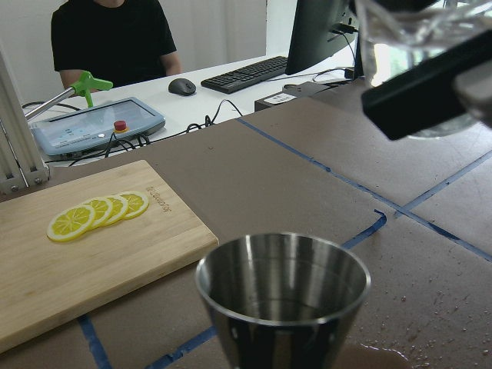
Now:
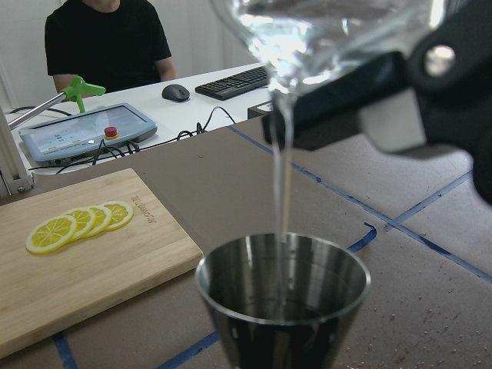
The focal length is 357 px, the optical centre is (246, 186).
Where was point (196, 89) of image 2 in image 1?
[202, 83]
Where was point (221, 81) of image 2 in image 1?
[227, 74]
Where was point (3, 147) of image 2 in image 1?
[21, 139]
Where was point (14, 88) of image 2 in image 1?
[20, 85]
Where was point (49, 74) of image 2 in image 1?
[56, 69]
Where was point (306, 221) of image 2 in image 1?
[317, 208]
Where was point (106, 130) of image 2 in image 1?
[115, 124]
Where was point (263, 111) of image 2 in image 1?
[270, 104]
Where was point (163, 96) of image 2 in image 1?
[169, 90]
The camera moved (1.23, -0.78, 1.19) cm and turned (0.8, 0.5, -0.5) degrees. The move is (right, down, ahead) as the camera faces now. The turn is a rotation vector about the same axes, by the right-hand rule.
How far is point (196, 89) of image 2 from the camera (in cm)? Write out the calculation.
Match in image 1: (202, 83)
Lens distortion: small
Corrected for the turn = (202, 83) rotated by (-0.8, -0.5, 0.5) degrees = (200, 88)
Shift in x = 200 - 196 = 4 px, too small to triangulate
Depth: about 123.7 cm
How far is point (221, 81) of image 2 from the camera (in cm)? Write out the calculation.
Match in image 1: (227, 74)
Lens distortion: small
Corrected for the turn = (227, 74) rotated by (-0.8, -0.5, 0.5) degrees = (225, 79)
Shift in x = 225 - 221 = 4 px, too small to triangulate
Depth: about 129.0 cm
